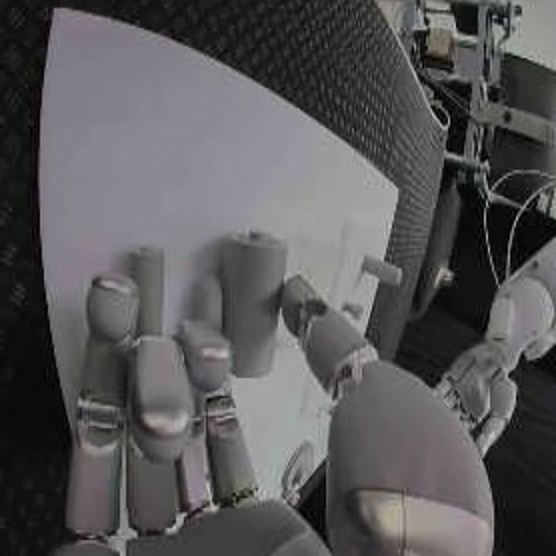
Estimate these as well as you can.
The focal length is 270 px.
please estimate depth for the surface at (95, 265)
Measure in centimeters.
around 9.2 cm
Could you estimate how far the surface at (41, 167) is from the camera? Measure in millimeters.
around 69 mm
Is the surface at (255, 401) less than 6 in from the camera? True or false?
false
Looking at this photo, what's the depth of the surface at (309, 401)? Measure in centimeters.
around 28.7 cm
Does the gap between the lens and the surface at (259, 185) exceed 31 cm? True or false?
false
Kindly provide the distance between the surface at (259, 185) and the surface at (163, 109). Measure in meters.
around 0.065 m
